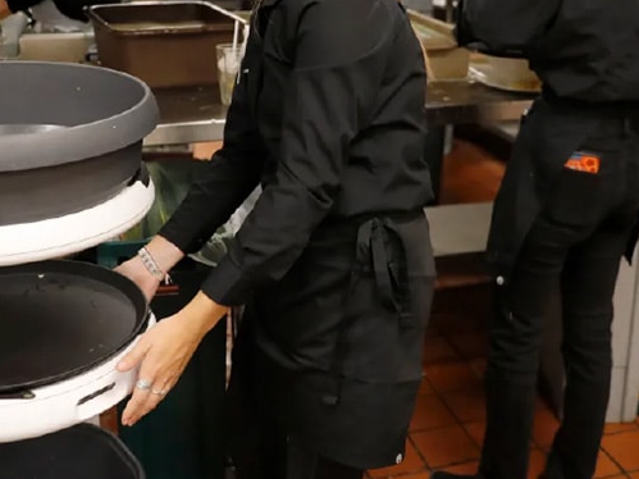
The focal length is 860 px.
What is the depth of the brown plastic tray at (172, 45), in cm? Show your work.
Edge pixels: (90, 21), (239, 21)
Real size: about 35.8 cm
Apparent size = 239 - 90 = 149 px
Depth = focal length * real size / apparent size = 860 * 35.8 / 149 = 206.6 cm
